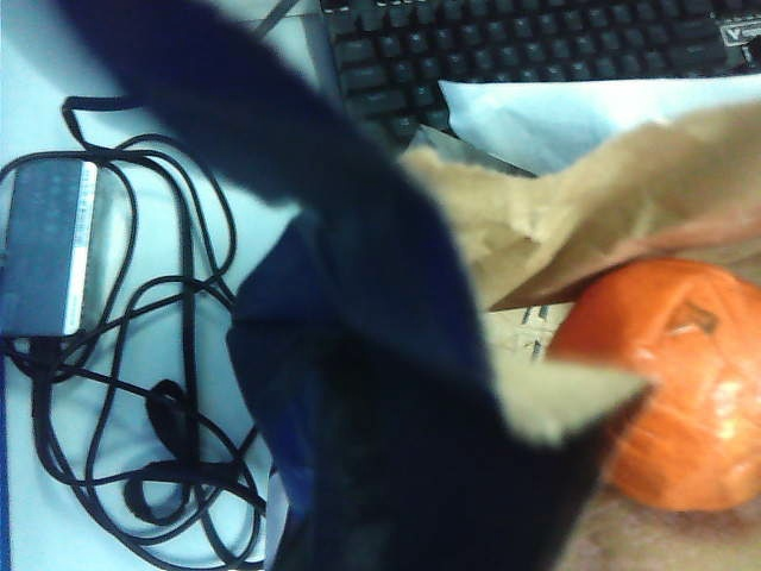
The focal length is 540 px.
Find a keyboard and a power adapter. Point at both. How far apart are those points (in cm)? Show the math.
Keyboard: at (535, 49), depth: about 38.3 cm
Power adapter: at (48, 250), depth: about 31.8 cm
Offset across the image: about 33.7 cm
Depth offset = 38.3 - 31.8 = 6.5 cm
Total distance = sqrt(offset across the image^2 + depth offset^2) = sqrt(33.7^2 + 6.5^2) = 34.3 cm
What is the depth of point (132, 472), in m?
0.308
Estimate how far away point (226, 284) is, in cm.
35.1
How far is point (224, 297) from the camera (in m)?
0.349
